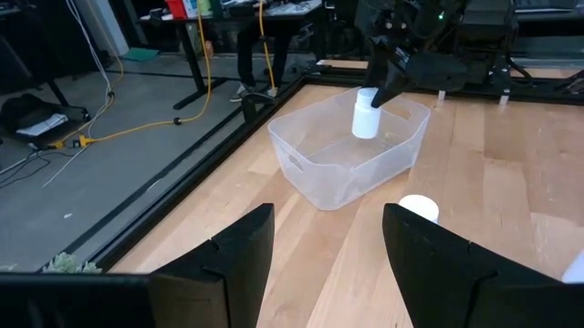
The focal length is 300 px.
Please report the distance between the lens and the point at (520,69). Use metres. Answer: ~0.6 meters.
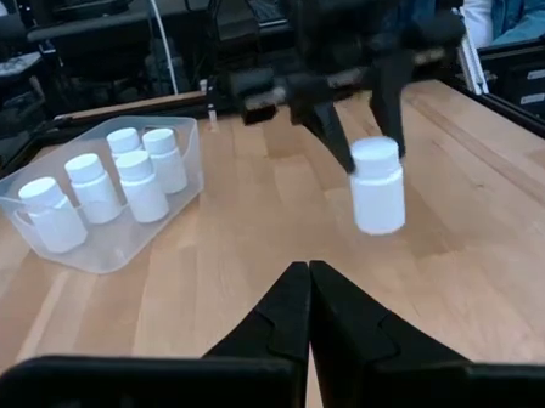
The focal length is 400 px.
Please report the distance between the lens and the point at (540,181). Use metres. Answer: ~0.4 meters.
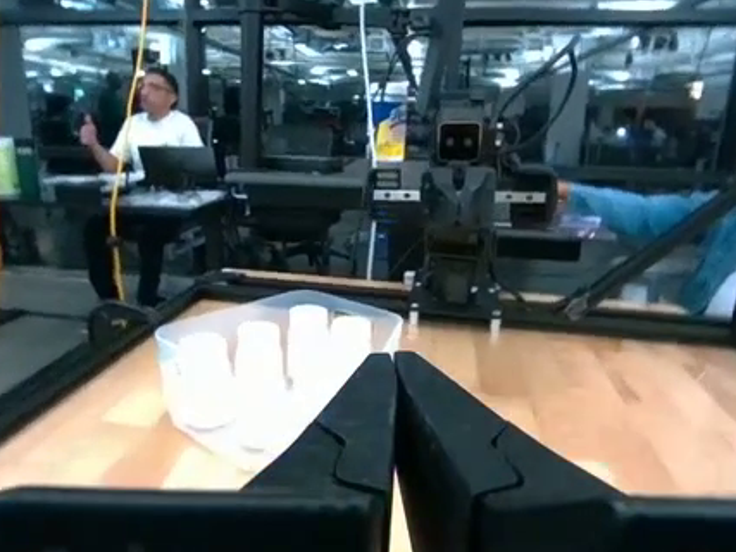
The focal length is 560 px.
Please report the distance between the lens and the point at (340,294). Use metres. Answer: ~0.8 meters.
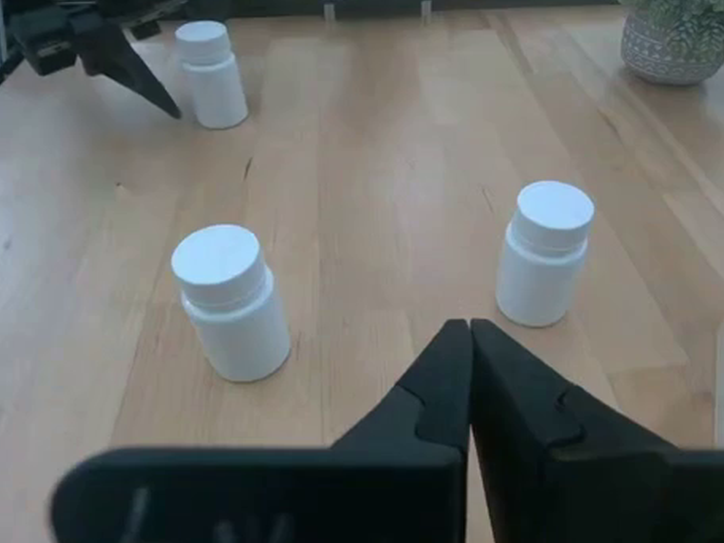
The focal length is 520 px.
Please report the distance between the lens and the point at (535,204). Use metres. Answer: ~0.2 meters.
